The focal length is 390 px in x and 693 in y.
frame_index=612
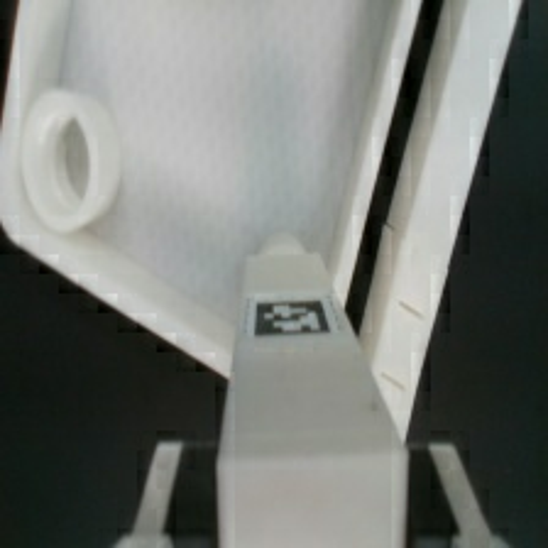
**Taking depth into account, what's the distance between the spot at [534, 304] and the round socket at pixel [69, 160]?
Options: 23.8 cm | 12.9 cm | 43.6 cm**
23.8 cm

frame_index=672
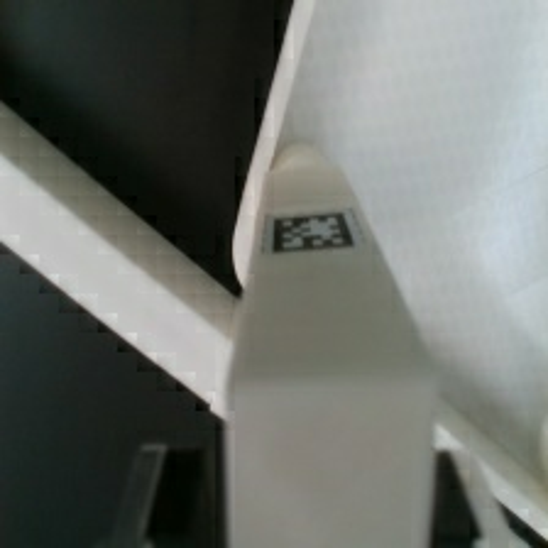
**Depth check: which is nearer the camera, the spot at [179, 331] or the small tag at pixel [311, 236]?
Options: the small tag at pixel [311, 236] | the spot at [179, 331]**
the small tag at pixel [311, 236]

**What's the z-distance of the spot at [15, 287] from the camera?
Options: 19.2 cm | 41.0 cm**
19.2 cm

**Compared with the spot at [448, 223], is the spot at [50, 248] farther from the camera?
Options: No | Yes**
No

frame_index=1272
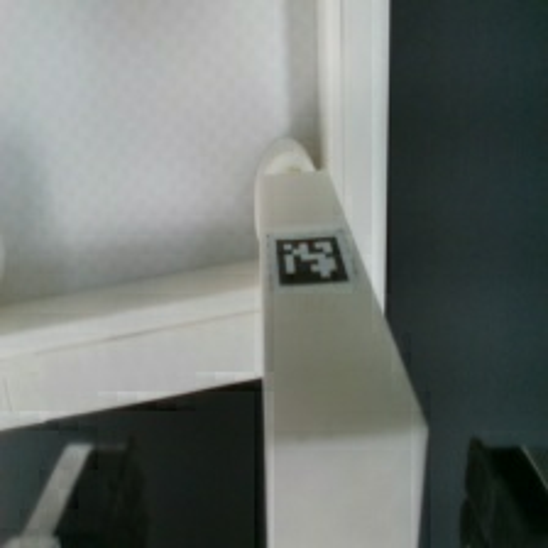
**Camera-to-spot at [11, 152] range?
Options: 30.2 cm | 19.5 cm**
19.5 cm

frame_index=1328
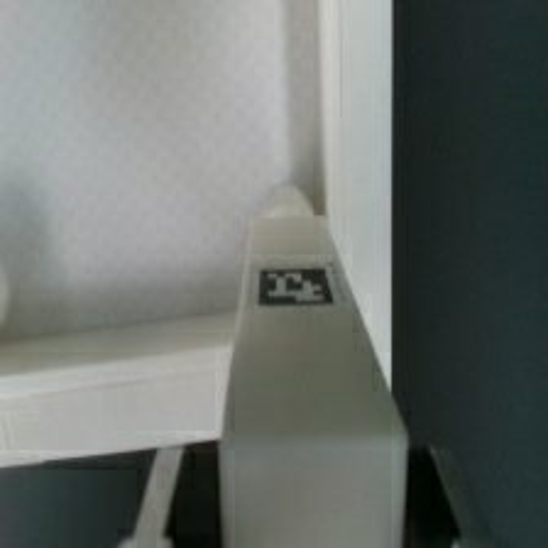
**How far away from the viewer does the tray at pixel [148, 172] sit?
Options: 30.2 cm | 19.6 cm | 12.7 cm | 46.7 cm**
19.6 cm

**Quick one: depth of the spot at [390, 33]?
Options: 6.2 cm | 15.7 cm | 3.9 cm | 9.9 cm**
15.7 cm

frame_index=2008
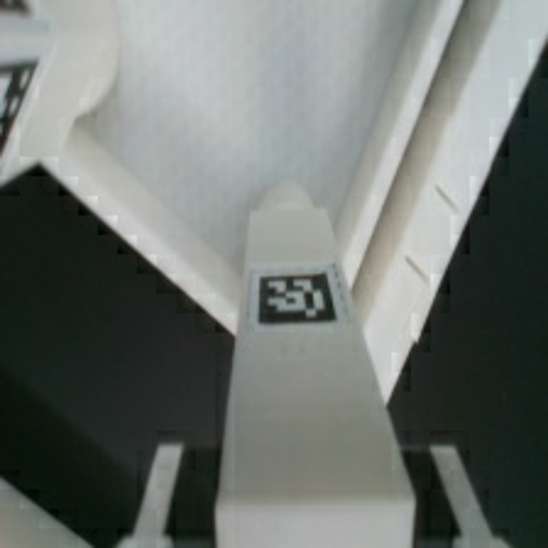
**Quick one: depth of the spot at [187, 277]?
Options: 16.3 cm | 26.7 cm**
16.3 cm

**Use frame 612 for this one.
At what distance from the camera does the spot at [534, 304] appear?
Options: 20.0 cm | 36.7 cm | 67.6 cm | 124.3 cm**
20.0 cm

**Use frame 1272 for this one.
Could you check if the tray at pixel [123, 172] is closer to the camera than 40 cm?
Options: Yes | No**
Yes

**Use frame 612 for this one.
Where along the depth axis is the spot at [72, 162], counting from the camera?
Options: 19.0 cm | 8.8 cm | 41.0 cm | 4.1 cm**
19.0 cm

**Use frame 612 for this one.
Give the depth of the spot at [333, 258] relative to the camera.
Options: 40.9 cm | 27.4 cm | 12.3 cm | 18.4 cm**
18.4 cm

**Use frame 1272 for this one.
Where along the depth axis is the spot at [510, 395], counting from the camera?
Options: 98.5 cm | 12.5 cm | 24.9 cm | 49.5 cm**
24.9 cm

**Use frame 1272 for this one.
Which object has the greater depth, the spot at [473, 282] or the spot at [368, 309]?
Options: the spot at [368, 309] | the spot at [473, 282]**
the spot at [473, 282]

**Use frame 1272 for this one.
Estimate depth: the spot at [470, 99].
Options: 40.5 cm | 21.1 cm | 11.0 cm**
21.1 cm

